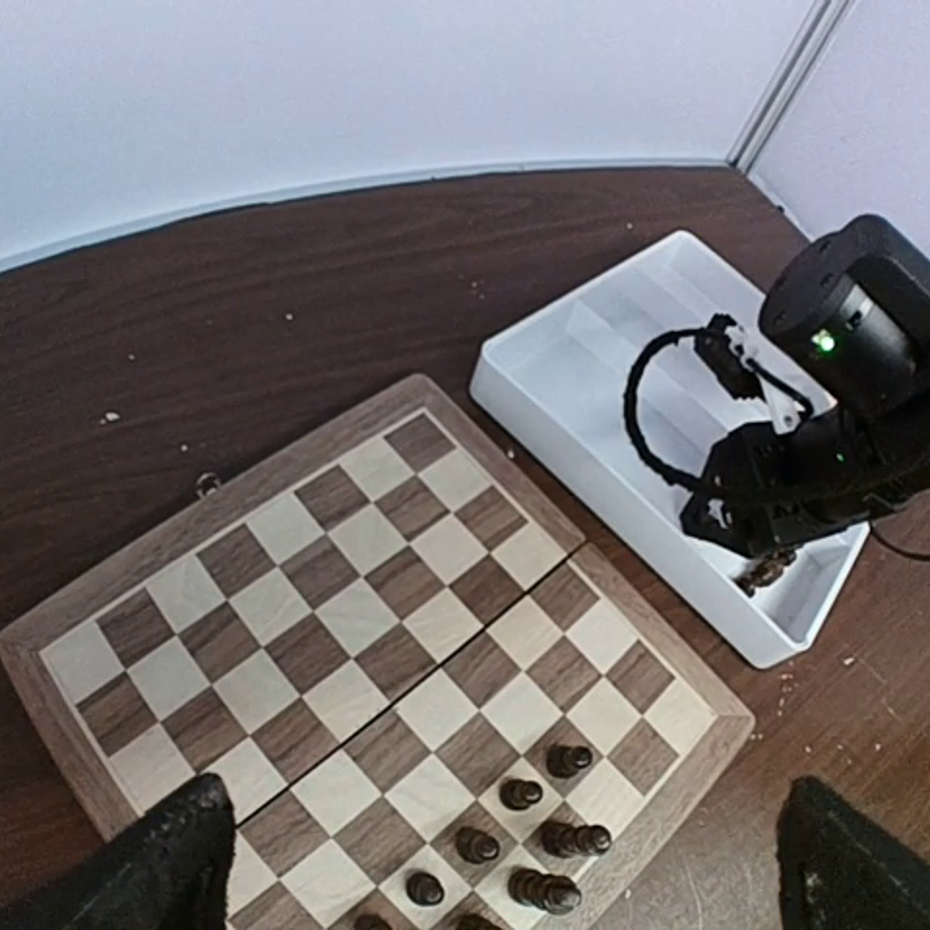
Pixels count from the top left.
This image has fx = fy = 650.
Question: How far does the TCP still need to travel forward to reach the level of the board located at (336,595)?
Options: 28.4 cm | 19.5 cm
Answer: 19.5 cm

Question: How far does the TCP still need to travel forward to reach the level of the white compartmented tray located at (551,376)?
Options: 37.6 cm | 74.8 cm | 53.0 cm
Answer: 37.6 cm

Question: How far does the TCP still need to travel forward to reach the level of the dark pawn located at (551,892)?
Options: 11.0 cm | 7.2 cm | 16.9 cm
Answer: 7.2 cm

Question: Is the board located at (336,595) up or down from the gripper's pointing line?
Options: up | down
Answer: down

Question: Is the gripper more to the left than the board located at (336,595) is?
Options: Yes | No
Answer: No

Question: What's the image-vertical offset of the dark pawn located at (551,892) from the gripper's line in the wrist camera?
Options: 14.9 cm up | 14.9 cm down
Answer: 14.9 cm down

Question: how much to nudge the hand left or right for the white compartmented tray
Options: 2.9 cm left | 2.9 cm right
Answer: 2.9 cm right

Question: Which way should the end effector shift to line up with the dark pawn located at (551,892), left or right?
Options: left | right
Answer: right

